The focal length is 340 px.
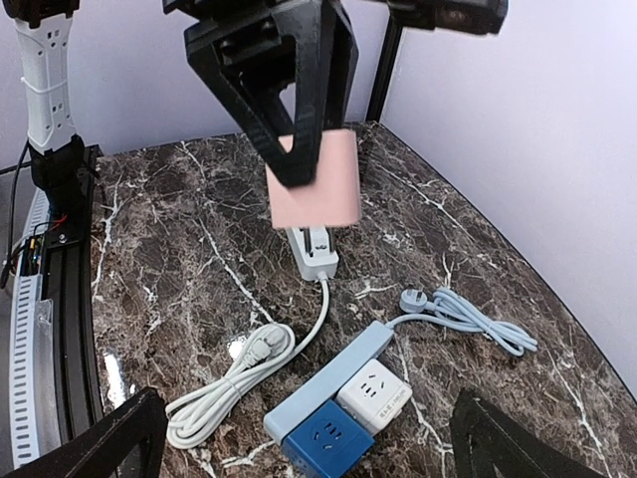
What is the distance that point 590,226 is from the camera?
0.45 meters

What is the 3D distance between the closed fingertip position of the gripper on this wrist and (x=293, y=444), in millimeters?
206

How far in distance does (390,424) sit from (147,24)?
769 mm

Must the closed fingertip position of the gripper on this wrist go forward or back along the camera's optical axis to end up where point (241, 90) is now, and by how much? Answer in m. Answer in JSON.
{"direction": "forward", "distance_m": 0.044}

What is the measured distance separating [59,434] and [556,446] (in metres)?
0.60

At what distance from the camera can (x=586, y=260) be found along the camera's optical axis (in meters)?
0.46

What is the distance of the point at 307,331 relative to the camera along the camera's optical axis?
40.8 centimetres

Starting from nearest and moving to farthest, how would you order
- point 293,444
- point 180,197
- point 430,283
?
1. point 293,444
2. point 430,283
3. point 180,197

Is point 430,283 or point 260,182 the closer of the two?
point 430,283

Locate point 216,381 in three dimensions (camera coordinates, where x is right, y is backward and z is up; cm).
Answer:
(-9.5, -32.1, -14.6)

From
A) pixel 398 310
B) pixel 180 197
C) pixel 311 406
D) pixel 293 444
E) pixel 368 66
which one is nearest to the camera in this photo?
pixel 293 444

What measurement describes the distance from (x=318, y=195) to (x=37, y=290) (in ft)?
1.49

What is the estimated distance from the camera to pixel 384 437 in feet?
1.05

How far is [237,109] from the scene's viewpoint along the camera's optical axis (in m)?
0.14

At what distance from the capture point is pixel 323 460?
248mm

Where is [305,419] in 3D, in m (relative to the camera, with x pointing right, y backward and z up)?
(-0.003, -0.283, -0.164)

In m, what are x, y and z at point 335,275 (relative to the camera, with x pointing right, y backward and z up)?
(0.038, -0.478, -0.050)

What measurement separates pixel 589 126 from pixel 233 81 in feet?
1.91

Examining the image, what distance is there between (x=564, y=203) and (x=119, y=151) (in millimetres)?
920

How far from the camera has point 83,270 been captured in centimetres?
41.5

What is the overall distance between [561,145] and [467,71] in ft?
0.86

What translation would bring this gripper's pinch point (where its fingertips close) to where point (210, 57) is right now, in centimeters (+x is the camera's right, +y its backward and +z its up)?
(-4.3, -3.5, 13.1)

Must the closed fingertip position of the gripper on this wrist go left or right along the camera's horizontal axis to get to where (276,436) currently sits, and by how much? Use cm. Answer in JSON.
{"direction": "left", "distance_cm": 3.0}

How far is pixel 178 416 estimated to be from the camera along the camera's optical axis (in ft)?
0.97

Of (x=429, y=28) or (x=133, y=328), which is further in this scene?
(x=133, y=328)

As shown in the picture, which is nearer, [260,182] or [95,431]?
[95,431]

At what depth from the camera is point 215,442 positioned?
0.970ft
